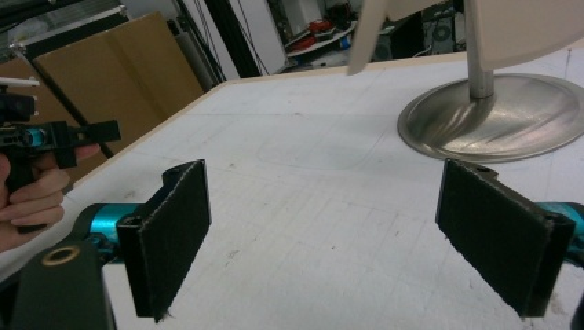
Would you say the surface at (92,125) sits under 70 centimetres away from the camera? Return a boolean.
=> True
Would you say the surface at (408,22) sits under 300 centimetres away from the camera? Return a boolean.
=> True
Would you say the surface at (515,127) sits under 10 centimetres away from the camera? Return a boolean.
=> False
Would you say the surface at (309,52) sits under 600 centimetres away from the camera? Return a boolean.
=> True
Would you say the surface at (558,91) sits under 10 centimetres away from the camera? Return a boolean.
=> False
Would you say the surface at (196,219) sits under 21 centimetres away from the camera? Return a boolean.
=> True
